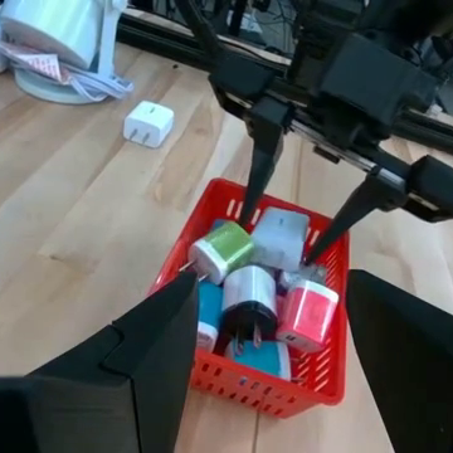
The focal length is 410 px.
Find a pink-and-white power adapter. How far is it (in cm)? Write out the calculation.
Location: (311, 301)
Edge pixels: (296, 348), (317, 283)
Size in pixels = √((317 − 296)² + (348 − 283)²) = 68 px
Actual size ≈ 4.0 cm
Depth = focal length × actual size ÷ size in pixels = 410 × 4.0 ÷ 68 = 24.1 cm
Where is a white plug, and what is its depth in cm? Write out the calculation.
Location: (149, 121)
Edge pixels: (127, 117), (169, 131)
Size in pixels = √((169 − 127)² + (131 − 117)²) = 44 px
Actual size ≈ 4.4 cm
Depth = focal length × actual size ÷ size in pixels = 410 × 4.4 ÷ 44 = 41.0 cm
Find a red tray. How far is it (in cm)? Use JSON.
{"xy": [227, 379], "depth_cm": 21.9}
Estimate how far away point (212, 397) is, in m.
0.25
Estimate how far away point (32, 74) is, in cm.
43.8
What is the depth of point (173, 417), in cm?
8.2
